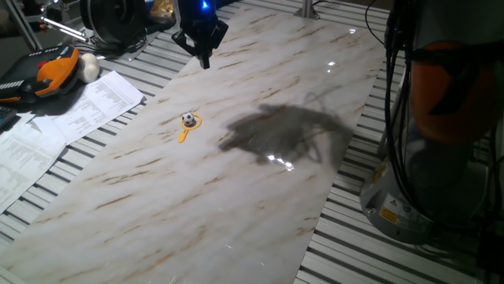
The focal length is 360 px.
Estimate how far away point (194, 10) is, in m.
0.709
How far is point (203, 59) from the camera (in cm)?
81.3
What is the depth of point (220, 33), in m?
0.796
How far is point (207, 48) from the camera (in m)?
0.800
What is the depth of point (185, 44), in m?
0.765
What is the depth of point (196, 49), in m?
0.796
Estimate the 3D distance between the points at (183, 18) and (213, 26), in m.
0.071
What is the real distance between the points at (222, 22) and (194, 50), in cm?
8.8
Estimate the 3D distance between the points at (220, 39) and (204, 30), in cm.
4.8
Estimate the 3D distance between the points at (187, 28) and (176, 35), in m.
0.031
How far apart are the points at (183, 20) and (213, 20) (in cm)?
6.6
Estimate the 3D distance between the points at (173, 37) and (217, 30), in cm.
10.4
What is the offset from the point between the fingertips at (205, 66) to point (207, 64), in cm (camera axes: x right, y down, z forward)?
0.7, -0.3, -1.0
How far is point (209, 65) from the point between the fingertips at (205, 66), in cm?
1.4
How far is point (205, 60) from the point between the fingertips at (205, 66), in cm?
1.7
